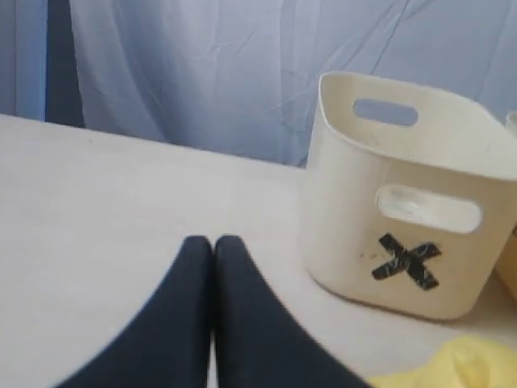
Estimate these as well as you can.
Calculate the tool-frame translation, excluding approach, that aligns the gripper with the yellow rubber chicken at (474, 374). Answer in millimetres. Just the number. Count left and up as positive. -153, -168
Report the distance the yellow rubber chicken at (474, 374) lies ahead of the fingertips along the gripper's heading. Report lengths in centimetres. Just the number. 14.0
